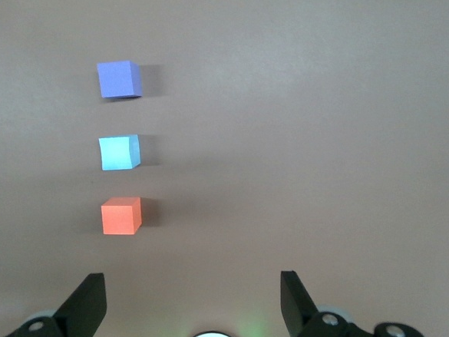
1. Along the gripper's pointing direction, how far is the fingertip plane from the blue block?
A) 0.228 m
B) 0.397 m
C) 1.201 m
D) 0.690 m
B) 0.397 m
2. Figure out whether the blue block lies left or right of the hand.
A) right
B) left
B) left
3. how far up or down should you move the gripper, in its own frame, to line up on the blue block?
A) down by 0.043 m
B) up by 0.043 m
B) up by 0.043 m
